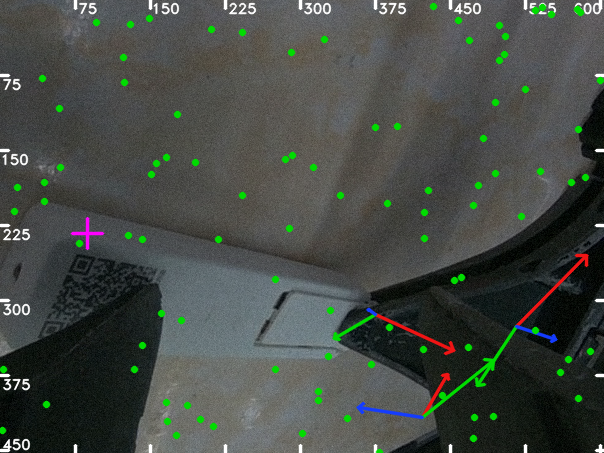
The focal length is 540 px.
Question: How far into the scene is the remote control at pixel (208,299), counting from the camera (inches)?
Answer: 6.6

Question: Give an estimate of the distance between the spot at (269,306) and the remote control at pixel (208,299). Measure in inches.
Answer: 1.2

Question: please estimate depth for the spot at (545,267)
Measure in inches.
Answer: 7.5

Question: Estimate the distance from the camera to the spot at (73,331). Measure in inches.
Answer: 4.1

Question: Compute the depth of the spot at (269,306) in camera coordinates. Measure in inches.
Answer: 7.5

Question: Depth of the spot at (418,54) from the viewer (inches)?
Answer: 8.4

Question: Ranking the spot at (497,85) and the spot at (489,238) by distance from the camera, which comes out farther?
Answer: spot at (489,238)

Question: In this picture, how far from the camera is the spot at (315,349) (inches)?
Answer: 8.8

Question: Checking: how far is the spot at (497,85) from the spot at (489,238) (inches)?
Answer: 4.7

